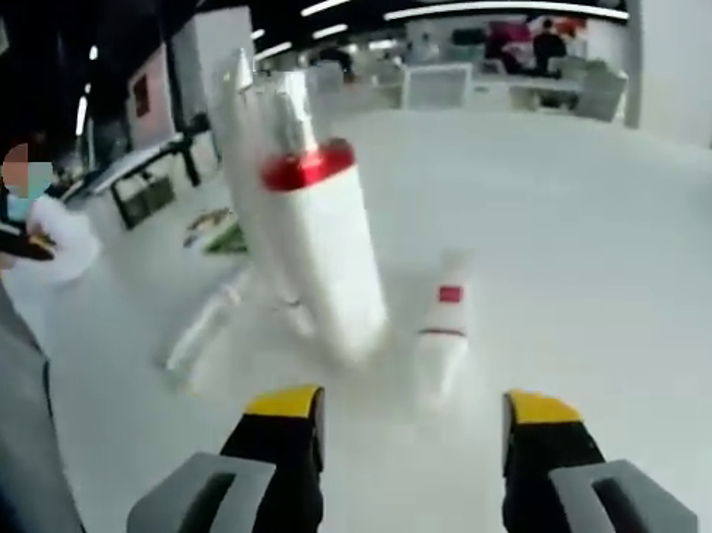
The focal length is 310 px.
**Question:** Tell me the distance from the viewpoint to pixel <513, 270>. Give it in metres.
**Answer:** Pixel <513, 270> sits about 0.225 m away.

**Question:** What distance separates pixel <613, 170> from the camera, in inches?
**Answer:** Roughly 13.5 in.

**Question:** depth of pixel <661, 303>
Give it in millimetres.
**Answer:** 150 mm or so.

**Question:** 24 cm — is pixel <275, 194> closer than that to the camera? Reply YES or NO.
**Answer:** YES.

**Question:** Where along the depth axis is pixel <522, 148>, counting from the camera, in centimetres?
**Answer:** Its depth is about 46.6 cm.

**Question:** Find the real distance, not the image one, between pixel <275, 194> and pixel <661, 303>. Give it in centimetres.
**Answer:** About 27.3 cm.

